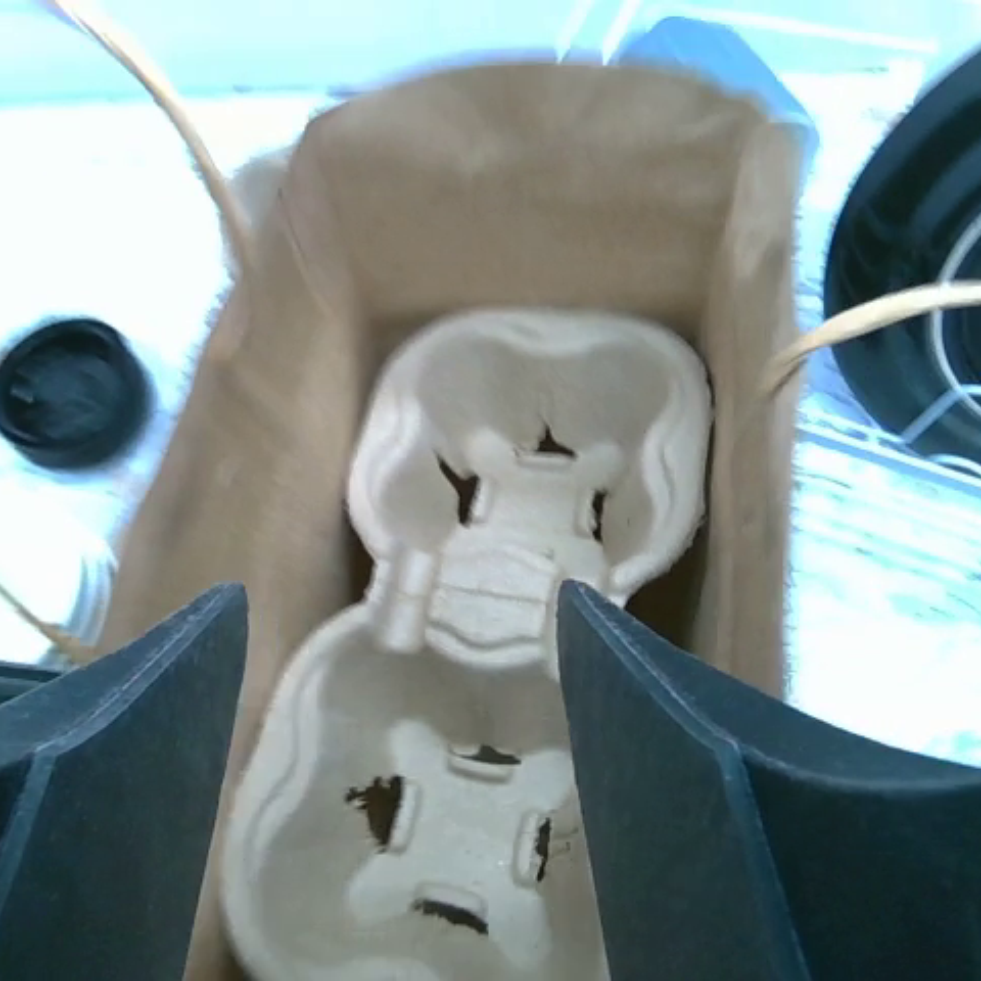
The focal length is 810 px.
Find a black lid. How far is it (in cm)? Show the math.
Position in the image: (68, 389)
Endpoints: (8, 439), (131, 354)
Apparent size = √((131 − 8)² + (439 − 354)²) = 150 px
Real size ≈ 8.6 cm
Distance = focal length × real size ÷ apparent size = 810 × 8.6 ÷ 150 = 46.4 cm
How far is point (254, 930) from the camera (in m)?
0.198
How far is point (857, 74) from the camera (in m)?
0.510
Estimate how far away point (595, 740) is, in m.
0.114
